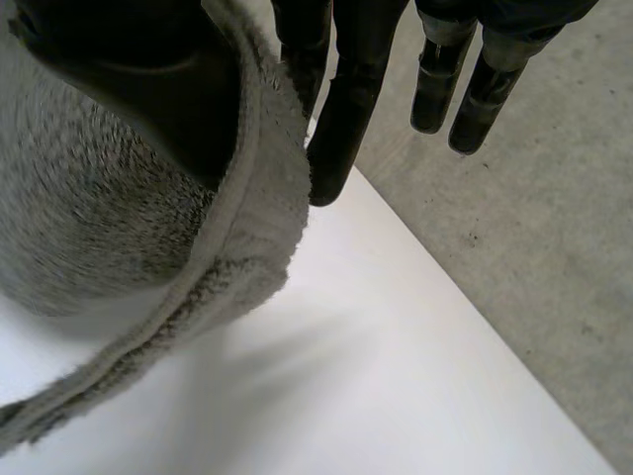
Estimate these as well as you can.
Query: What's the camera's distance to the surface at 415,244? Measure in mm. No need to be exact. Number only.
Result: 675
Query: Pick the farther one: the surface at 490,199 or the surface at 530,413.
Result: surface at 490,199
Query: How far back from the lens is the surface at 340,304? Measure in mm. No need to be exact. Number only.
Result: 444
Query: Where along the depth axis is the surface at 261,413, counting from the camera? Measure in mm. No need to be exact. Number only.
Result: 304
